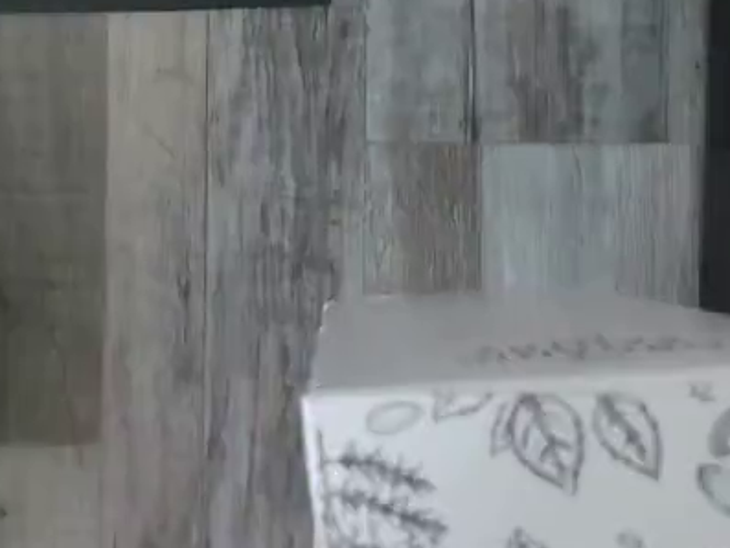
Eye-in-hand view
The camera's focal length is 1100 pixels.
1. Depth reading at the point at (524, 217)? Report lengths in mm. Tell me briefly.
Along the camera's viewing axis, the point at (524, 217) is 504 mm out.
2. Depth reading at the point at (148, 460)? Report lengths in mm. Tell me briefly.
Along the camera's viewing axis, the point at (148, 460) is 506 mm out.
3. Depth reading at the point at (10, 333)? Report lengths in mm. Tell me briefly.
Along the camera's viewing axis, the point at (10, 333) is 503 mm out.
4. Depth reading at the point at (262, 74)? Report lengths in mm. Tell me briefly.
Along the camera's viewing axis, the point at (262, 74) is 497 mm out.
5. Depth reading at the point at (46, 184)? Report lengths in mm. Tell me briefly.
Along the camera's viewing axis, the point at (46, 184) is 499 mm out.
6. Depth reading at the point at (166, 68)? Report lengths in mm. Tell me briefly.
Along the camera's viewing axis, the point at (166, 68) is 497 mm out.
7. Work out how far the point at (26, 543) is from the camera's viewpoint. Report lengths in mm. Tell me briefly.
Seen from the camera, the point at (26, 543) lies at a depth of 507 mm.
